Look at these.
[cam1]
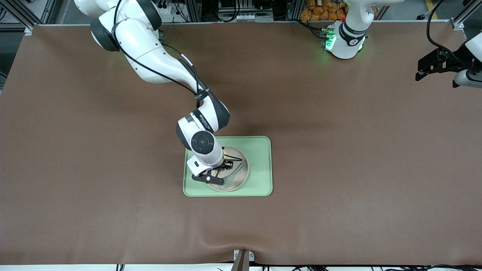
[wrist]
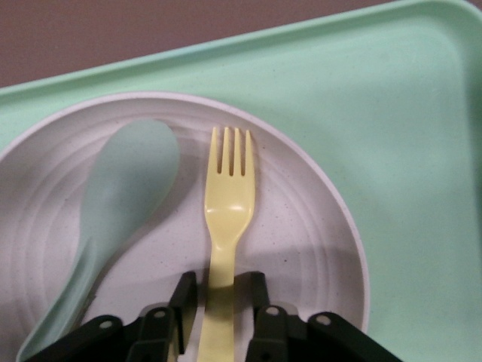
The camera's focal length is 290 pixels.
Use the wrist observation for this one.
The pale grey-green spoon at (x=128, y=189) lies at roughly 13.2 centimetres from the camera.
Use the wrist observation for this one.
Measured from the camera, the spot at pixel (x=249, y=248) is 15.8 centimetres away.
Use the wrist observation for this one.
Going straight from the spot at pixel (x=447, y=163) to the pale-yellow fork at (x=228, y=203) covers 11.7 centimetres.
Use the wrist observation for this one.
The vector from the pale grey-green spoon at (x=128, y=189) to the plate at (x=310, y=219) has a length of 9.1 centimetres.
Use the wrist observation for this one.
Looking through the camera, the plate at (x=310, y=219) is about 15.2 centimetres away.
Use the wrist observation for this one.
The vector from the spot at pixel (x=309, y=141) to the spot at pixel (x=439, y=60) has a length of 7.7 centimetres.
